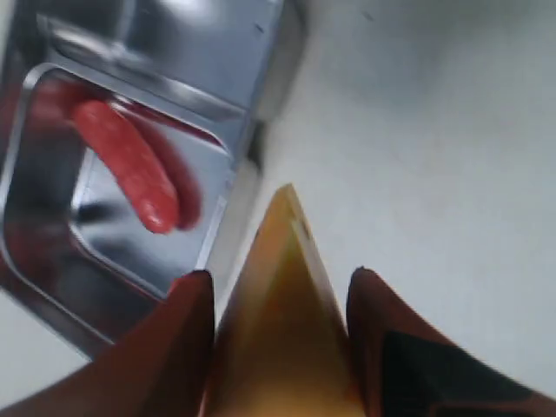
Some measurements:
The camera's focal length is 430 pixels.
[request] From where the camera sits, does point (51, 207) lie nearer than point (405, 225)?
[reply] No.
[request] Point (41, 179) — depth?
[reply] 277 millimeters.
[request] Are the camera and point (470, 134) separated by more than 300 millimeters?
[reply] No.
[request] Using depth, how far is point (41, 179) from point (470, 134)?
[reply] 254 millimeters.
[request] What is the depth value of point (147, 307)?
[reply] 260 millimeters.
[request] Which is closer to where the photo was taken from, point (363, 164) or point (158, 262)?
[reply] Point (363, 164).
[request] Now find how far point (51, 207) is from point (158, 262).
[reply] 85 millimeters.
